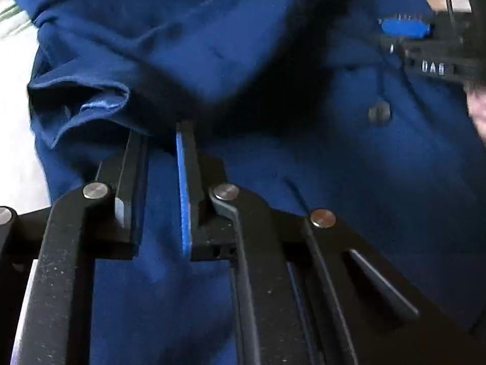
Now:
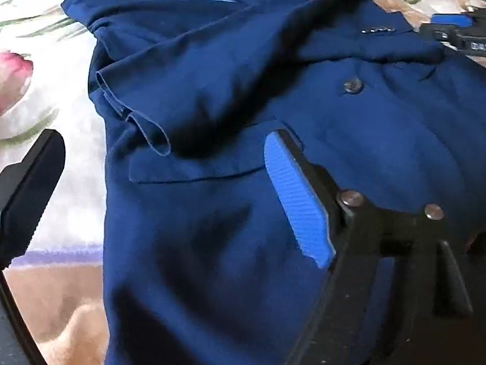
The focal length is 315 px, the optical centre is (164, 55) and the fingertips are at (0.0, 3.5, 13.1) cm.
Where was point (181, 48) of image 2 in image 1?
[145, 52]
